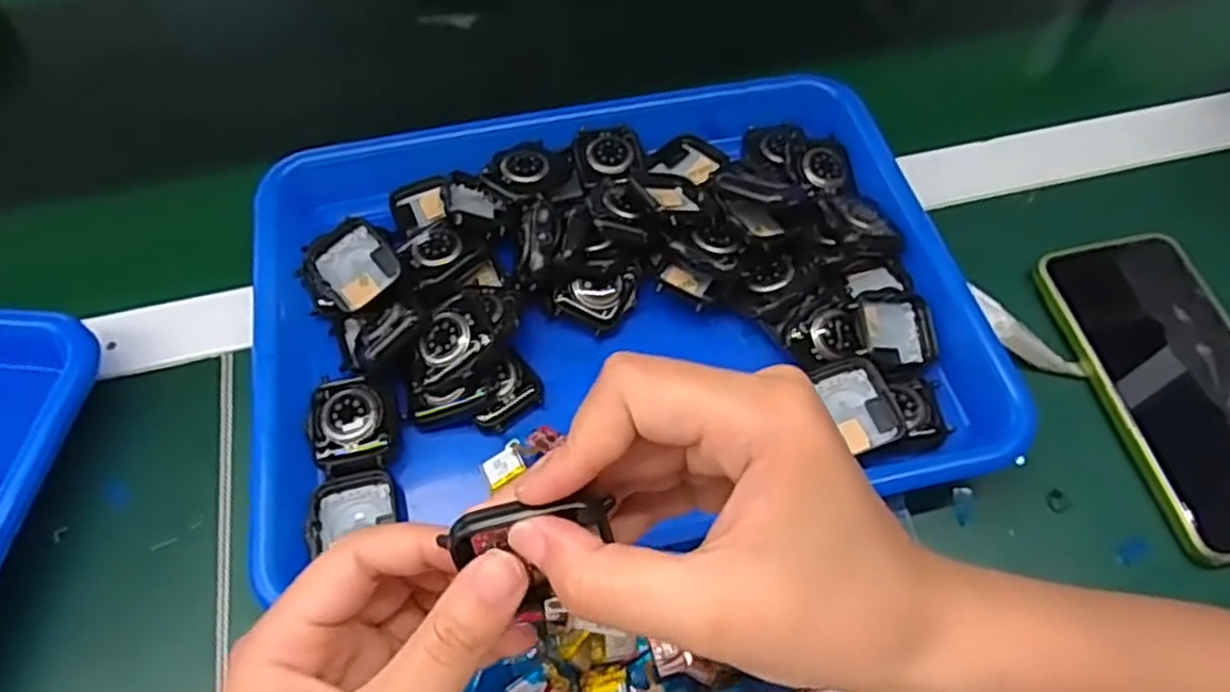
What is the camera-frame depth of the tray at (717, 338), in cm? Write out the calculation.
Edge pixels: (251, 541), (1035, 401)
Actual size across the view: about 38.9 cm
Size in the image = sqrt((1035 - 251)^2 + (541 - 401)^2) = 796 px
Focal length: about 770 px
Depth = focal length * actual size / size in the image = 770 * 38.9 / 796 = 37.6 cm
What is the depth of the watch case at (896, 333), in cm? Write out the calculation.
Edge pixels: (861, 331), (934, 331)
Actual size across the view: about 3.4 cm
Size in the image = 934 - 861 = 73 px
Depth = focal length * actual size / size in the image = 770 * 3.4 / 73 = 35.9 cm
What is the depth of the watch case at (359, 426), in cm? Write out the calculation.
Edge pixels: (353, 377), (353, 473)
Actual size across the view: about 4.2 cm
Size in the image = 473 - 377 = 96 px
Depth = focal length * actual size / size in the image = 770 * 4.2 / 96 = 33.7 cm
